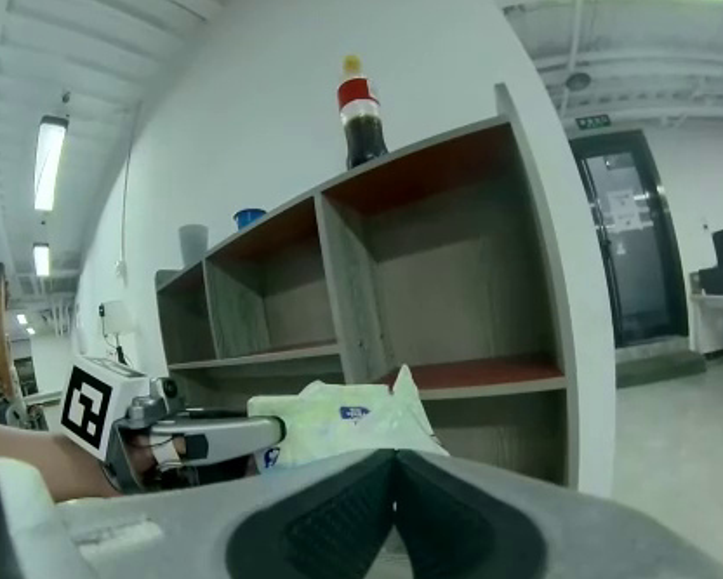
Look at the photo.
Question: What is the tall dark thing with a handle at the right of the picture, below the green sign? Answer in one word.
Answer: Door

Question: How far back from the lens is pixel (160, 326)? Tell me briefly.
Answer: Depth: 65.4 centimeters.

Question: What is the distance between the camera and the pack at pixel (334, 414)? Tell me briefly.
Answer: It's about 17.7 centimeters away.

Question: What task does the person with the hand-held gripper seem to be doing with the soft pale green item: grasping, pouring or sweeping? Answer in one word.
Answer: Grasping

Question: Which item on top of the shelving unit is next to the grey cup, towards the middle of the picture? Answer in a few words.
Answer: A small blue container

